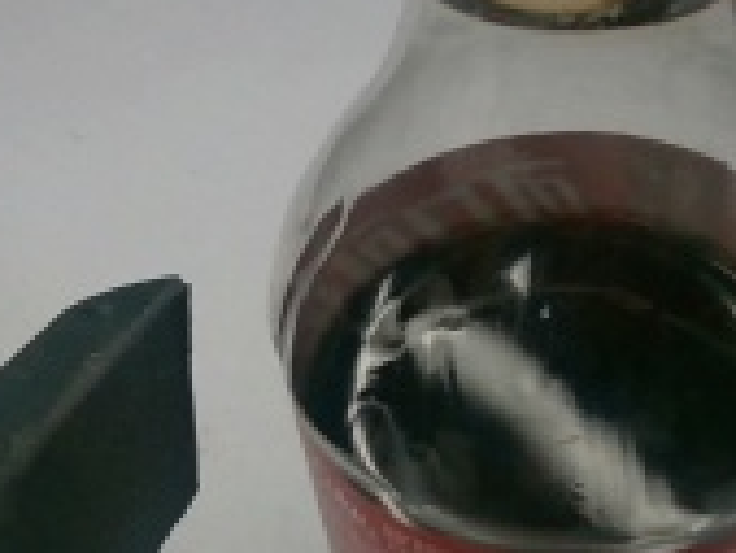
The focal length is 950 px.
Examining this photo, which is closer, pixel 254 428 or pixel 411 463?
pixel 411 463

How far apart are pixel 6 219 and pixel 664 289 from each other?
240 mm

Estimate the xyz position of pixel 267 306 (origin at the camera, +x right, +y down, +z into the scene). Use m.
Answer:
(-0.025, 0.008, 0.245)

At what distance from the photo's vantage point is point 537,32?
0.281 feet

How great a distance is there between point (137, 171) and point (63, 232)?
0.103 ft

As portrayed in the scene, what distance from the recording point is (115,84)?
34.0 cm

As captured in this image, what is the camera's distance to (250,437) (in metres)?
0.214

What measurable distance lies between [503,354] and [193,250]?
18.5 centimetres

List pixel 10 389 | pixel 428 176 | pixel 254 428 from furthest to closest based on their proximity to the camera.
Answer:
pixel 254 428, pixel 428 176, pixel 10 389

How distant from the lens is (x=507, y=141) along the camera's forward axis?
92mm

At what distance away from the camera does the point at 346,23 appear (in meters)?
0.356

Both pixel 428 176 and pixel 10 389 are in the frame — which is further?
pixel 428 176

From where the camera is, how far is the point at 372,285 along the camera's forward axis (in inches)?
3.89

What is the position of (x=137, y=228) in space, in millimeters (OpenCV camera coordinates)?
(-65, -14, 277)

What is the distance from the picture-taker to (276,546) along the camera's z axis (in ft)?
0.631

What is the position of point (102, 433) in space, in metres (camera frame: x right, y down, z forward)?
(-0.021, 0.013, 0.078)

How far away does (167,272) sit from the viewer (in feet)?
0.855

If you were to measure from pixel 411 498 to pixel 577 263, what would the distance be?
28 mm

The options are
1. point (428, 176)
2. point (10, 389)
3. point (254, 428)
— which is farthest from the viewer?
point (254, 428)

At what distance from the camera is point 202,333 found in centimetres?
24.1

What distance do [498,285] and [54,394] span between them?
4.2 centimetres
